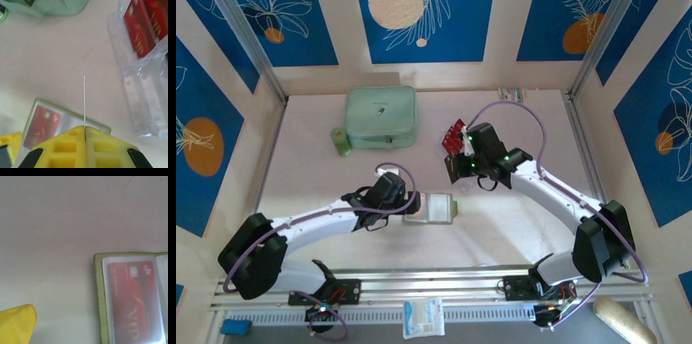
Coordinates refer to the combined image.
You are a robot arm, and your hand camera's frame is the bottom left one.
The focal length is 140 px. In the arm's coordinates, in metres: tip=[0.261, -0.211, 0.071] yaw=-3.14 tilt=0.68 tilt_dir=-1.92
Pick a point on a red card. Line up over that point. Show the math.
Red card: pixel (134, 298)
Where the gripper would land: (89, 301)
Offset right in the image ≈ 0.045 m
Offset up in the image ≈ 0.003 m
Image right, in the arm's axes = (cos(yaw), sin(yaw)) = (cos(-3.14), sin(-3.14)) = (-1.000, -0.002)
Image up, in the arm's axes = (-sin(yaw), cos(yaw)) = (0.002, -1.000)
Move = offset right × image right + offset up × image up = 0.045 × (-1.000, -0.002) + 0.003 × (0.002, -1.000) = (-0.045, -0.003) m
Target = tip + move = (0.261, -0.211) + (-0.045, -0.003) = (0.216, -0.214) m
Length of the move = √((-0.045)² + (-0.003)²) = 0.045 m
Lined up to begin with (within 0.02 m)? 0.045 ≥ 0.02, so no
